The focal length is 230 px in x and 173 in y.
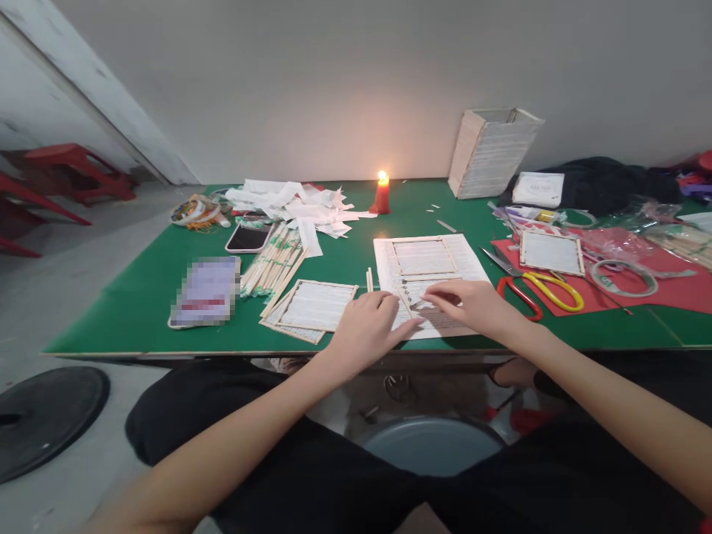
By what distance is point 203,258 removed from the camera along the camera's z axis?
0.464 meters

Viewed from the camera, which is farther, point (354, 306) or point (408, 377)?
point (408, 377)

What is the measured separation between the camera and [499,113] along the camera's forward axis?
18.87 inches

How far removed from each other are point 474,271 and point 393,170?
0.406m

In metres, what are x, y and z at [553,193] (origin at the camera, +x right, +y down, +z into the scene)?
(0.441, -0.219, 0.481)

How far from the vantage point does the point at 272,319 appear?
0.367m

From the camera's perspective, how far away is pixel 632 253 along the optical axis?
36.6cm

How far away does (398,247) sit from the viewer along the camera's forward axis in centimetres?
45.4

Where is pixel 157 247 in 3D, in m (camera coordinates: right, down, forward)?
(-0.393, -0.051, 0.508)

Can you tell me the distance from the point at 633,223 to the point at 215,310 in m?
0.845

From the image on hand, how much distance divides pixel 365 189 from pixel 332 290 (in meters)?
0.405

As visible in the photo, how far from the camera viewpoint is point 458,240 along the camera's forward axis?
1.496 feet

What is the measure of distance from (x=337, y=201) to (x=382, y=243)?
0.690 feet

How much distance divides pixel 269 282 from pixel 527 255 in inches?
18.45

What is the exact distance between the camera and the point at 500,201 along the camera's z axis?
54.0 cm

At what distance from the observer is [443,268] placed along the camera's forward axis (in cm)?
40.6

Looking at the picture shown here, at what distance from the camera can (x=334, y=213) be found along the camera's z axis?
54.7cm

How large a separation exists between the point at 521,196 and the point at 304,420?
0.754m

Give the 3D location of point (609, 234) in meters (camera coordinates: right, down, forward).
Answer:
(0.458, -0.079, 0.380)
